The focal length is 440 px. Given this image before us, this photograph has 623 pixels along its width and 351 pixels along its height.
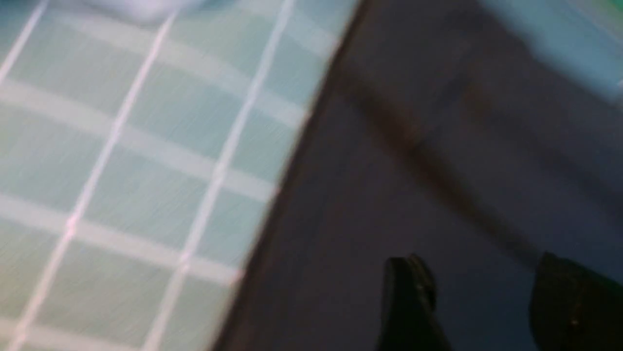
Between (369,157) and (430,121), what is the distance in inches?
1.84

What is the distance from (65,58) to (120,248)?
3.19 inches

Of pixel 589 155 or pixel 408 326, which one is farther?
pixel 589 155

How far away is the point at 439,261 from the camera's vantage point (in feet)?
0.77

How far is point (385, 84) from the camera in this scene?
236mm

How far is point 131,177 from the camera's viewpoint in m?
0.19

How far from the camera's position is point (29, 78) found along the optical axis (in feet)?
0.58

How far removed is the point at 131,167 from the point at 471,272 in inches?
7.17

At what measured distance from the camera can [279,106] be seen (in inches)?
8.39

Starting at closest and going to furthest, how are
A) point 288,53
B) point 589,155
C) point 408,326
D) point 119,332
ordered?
point 408,326, point 119,332, point 288,53, point 589,155

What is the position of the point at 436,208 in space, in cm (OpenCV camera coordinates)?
(6.7, 1.5, 23.9)

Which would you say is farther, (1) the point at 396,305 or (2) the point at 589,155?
(2) the point at 589,155

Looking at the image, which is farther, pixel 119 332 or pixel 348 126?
pixel 348 126

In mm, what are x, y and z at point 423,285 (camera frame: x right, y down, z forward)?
(25, 23, 99)

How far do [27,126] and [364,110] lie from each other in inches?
5.93

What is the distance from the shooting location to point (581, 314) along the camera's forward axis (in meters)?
0.10

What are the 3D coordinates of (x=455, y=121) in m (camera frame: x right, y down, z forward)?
(0.082, -0.034, 0.253)

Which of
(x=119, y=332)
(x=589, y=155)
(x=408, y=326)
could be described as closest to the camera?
(x=408, y=326)

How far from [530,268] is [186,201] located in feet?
0.65

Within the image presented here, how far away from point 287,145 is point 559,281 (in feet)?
0.44

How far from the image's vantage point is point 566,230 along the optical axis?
27.3cm

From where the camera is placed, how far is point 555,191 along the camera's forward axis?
0.899ft

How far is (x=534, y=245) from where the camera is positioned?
0.26 meters
